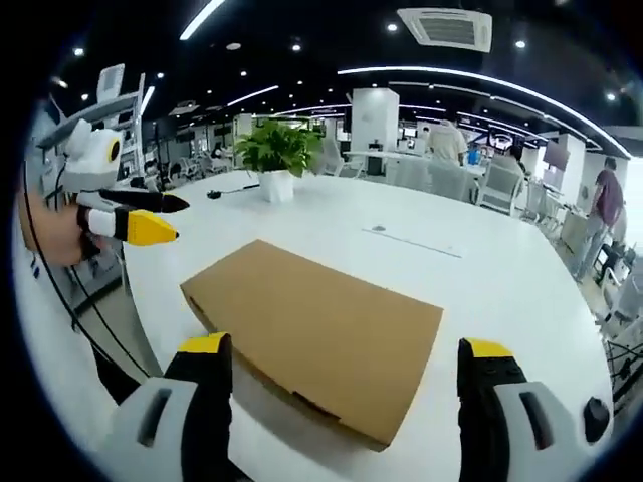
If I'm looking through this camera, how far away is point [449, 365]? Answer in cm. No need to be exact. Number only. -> 23
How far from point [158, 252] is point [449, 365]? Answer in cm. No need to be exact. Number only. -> 76
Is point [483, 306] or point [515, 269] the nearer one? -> point [483, 306]
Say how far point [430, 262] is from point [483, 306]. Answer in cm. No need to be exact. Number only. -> 17
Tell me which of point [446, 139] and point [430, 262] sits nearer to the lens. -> point [430, 262]
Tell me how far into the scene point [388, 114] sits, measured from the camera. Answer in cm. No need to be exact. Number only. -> 461
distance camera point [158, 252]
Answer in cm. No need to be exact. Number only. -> 47
